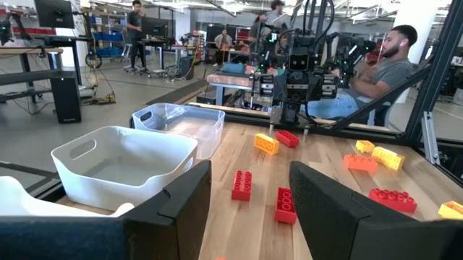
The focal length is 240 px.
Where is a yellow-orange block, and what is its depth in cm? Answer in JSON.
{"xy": [265, 143], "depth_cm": 59.2}
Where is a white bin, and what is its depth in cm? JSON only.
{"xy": [118, 165], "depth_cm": 46.2}
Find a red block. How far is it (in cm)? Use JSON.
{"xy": [396, 199], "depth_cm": 39.7}
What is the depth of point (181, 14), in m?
4.511
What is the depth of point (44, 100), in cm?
355.4
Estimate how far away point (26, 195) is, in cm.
27.4
